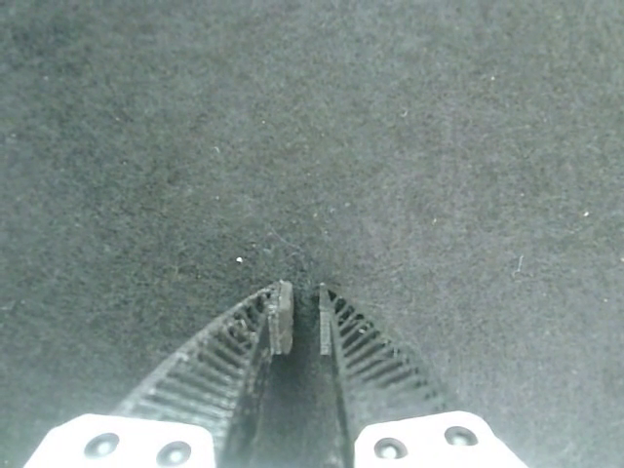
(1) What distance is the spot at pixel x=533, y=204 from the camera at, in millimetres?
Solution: about 152 millimetres
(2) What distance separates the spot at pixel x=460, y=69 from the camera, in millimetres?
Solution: about 153 millimetres
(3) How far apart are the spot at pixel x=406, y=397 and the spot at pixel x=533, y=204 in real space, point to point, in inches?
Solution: about 3.6 inches
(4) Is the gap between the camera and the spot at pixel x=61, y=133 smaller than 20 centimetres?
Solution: yep
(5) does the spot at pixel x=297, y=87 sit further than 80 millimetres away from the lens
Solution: yep
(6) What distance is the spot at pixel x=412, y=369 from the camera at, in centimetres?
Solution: about 10.2 centimetres
